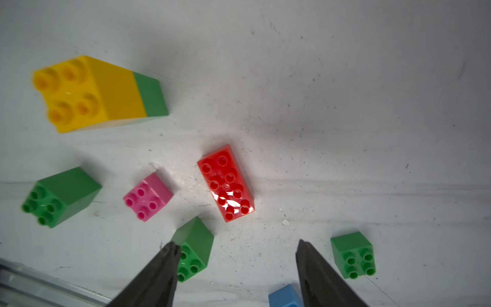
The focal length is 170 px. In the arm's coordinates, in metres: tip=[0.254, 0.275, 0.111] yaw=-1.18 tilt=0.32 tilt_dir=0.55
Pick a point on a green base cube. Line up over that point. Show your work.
Green base cube: at (352, 246)
Going straight down, the gripper lands at: (244, 200)
Offset right in the image ~ 0.107 m
Offset up in the image ~ -0.046 m
Image right, in the arm's axes = (cos(yaw), sin(yaw)) = (cos(-1.18), sin(-1.18)) = (0.381, -0.925)
Image up, in the arm's axes = (-sin(yaw), cos(yaw)) = (0.925, 0.381)
Move = offset right * image right + offset up * image up = 0.107 * (0.381, -0.925) + (-0.046) * (0.925, 0.381) = (-0.002, -0.117) m
Target = tip + move = (0.254, 0.275) + (-0.002, -0.117) = (0.252, 0.158) m
Distance to move = sqrt((-0.002)**2 + (-0.117)**2) = 0.117 m
Lined up before moving (within 0.02 m)? 0.117 >= 0.02, so no
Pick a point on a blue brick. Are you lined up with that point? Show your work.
Blue brick: at (285, 297)
Going straight down, the gripper lands at: (244, 200)
Offset right in the image ~ 0.047 m
Offset up in the image ~ -0.116 m
Image right, in the arm's axes = (cos(yaw), sin(yaw)) = (cos(-1.18), sin(-1.18)) = (0.381, -0.925)
Image up, in the arm's axes = (-sin(yaw), cos(yaw)) = (0.925, 0.381)
Move = offset right * image right + offset up * image up = 0.047 * (0.381, -0.925) + (-0.116) * (0.925, 0.381) = (-0.089, -0.088) m
Target = tip + move = (0.254, 0.275) + (-0.089, -0.088) = (0.165, 0.187) m
Distance to move = sqrt((-0.089)**2 + (-0.088)**2) = 0.125 m
Lined up (within 0.02 m)? 0.125 >= 0.02, so no
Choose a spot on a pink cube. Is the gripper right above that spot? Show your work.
Pink cube: at (151, 195)
Going straight down, the gripper lands at: (244, 200)
Offset right in the image ~ -0.092 m
Offset up in the image ~ 0.001 m
Image right, in the arm's axes = (cos(yaw), sin(yaw)) = (cos(-1.18), sin(-1.18)) = (0.381, -0.925)
Image up, in the arm's axes = (-sin(yaw), cos(yaw)) = (0.925, 0.381)
Move = offset right * image right + offset up * image up = -0.092 * (0.381, -0.925) + 0.001 * (0.925, 0.381) = (-0.034, 0.085) m
Target = tip + move = (0.254, 0.275) + (-0.034, 0.085) = (0.220, 0.360) m
Distance to move = sqrt((-0.034)**2 + 0.085**2) = 0.092 m
Lined up (within 0.02 m)? 0.092 >= 0.02, so no
